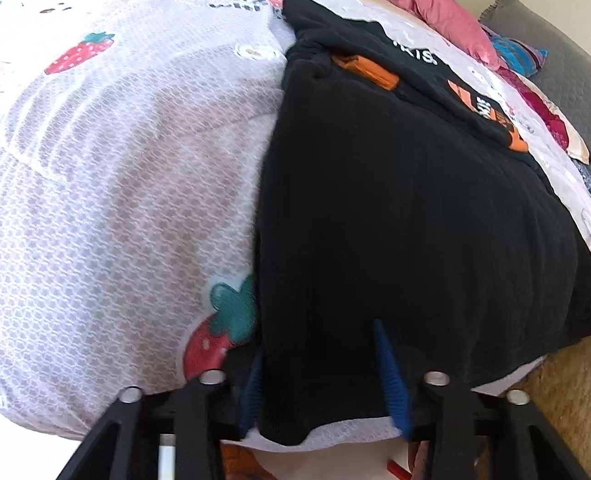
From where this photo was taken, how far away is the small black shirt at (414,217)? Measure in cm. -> roughly 12 centimetres
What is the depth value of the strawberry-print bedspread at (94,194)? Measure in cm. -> roughly 9 centimetres
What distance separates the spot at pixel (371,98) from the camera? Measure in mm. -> roughly 147 millimetres
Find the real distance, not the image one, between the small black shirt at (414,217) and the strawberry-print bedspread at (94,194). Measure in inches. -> roughly 5 inches
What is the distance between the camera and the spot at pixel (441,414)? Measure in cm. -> roughly 5 centimetres
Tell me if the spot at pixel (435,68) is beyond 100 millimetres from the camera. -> yes
